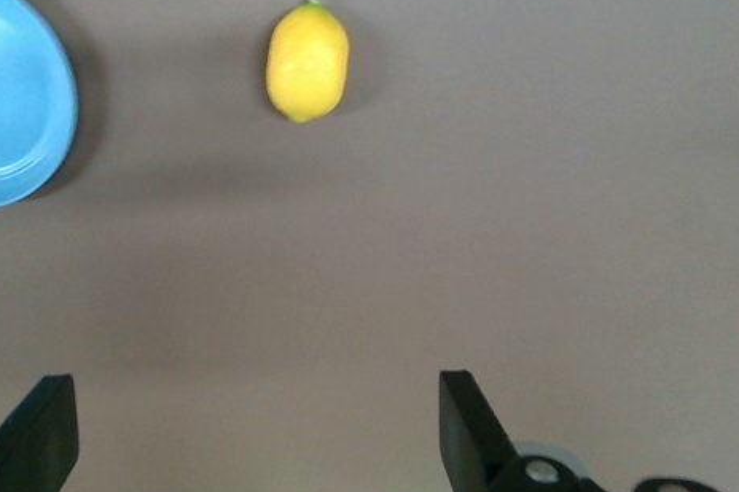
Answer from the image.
> If I'm looking through this camera, how far away is the lemon?
approx. 44.7 centimeters
> Is the lemon rightward of where the gripper currently is?
yes
> you need to point at the lemon - up or down in your camera picture?
up
